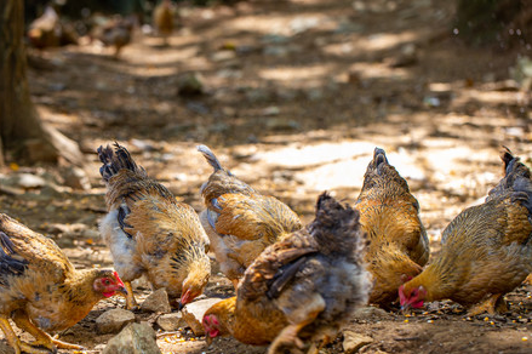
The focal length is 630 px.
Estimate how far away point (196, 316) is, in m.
4.785
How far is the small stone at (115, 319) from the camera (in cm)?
493.4
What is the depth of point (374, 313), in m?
4.930
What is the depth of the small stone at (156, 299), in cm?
529.7
